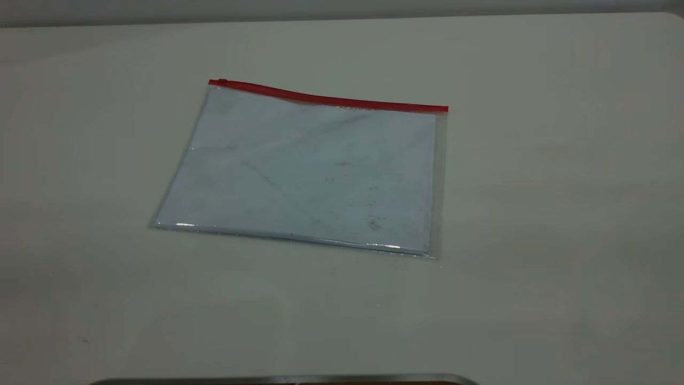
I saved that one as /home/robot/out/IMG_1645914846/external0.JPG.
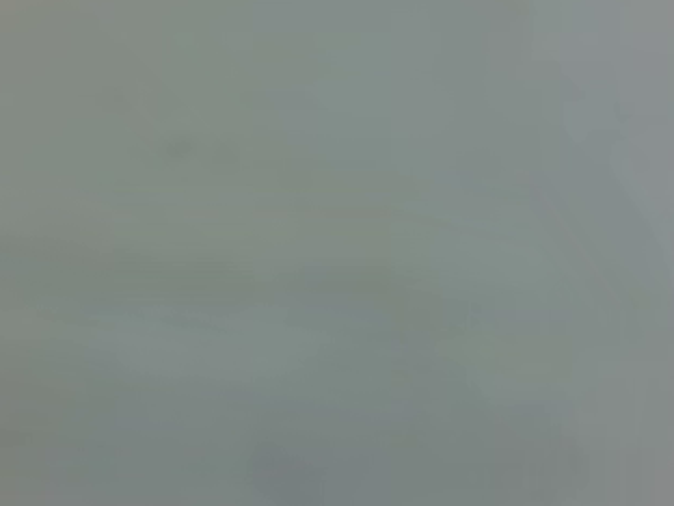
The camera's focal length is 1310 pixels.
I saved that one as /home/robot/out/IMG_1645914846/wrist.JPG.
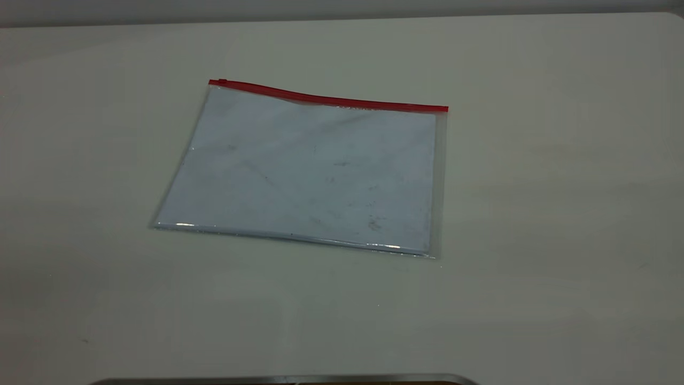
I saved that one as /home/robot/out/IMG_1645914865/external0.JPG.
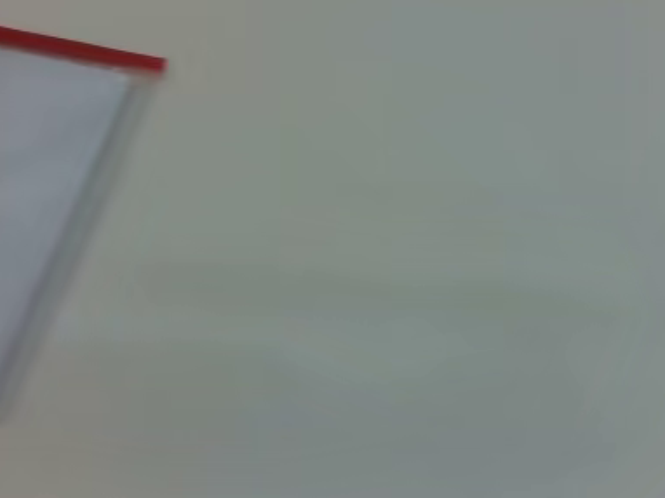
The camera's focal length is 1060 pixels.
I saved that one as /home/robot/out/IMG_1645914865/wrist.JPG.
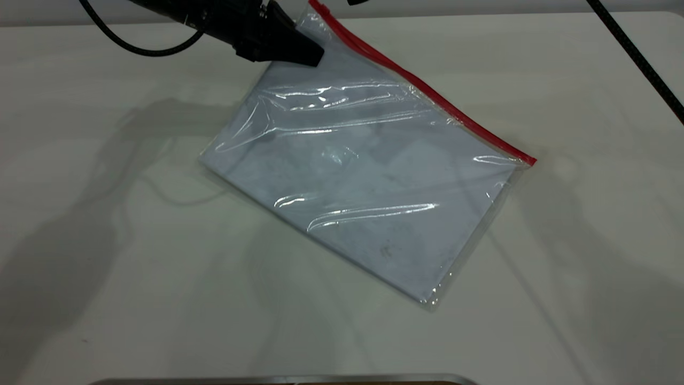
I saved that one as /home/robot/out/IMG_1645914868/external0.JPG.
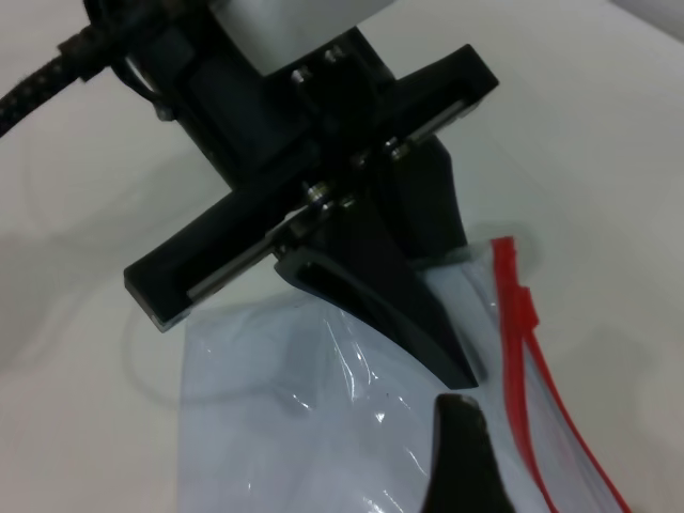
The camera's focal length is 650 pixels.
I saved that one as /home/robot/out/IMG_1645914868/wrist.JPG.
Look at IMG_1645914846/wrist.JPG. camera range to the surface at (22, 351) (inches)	20.0
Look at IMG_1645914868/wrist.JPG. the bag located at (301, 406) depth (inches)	13.0
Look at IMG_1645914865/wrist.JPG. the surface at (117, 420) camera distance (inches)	19.8
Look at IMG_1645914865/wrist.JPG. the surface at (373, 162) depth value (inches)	23.0
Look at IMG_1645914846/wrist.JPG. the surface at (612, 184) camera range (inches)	23.1
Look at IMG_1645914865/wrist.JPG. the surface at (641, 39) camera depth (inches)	25.1
